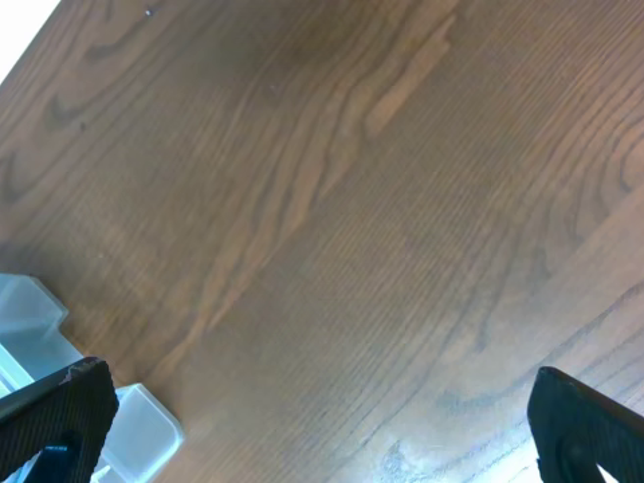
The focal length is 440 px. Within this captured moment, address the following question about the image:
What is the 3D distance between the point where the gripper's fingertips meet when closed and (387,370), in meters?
0.281

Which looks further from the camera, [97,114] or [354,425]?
[97,114]

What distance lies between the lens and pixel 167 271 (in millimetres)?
407

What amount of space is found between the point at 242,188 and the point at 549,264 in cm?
26.3

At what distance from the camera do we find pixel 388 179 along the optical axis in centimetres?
36.7

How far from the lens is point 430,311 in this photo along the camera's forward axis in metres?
0.356

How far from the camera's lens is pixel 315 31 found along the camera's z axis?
0.384m

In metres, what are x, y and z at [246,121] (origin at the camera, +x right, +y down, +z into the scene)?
(-0.069, -0.109, 0.395)

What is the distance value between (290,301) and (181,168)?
162 mm

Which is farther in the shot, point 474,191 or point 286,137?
point 286,137

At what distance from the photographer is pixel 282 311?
1.253 ft

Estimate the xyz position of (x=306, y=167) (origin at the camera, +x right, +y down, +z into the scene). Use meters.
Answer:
(-0.014, -0.065, 0.382)

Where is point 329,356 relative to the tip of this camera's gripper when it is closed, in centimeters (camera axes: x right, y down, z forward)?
(0.8, 6.3, 27.7)

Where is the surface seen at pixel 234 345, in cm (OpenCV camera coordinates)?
(-7.9, 9.3, 39.0)

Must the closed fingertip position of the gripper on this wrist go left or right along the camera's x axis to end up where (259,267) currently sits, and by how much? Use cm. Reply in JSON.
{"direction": "left", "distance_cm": 5.4}

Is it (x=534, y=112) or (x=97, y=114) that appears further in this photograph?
(x=97, y=114)

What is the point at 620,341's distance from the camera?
1.072 feet

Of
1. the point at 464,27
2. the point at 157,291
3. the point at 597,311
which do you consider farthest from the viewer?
the point at 157,291

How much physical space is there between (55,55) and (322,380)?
0.422 metres

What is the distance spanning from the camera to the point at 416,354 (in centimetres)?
35.7

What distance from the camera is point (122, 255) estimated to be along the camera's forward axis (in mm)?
417

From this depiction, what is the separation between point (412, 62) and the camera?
36.5cm

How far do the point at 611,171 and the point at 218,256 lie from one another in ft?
1.078

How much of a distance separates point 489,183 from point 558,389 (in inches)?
11.47

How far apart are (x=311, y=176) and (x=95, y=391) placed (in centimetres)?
30.4

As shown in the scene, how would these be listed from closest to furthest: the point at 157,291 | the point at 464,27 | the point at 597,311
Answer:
the point at 597,311 < the point at 464,27 < the point at 157,291

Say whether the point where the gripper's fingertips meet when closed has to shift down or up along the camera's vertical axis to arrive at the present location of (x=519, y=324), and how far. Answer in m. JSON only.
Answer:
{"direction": "down", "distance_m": 0.030}
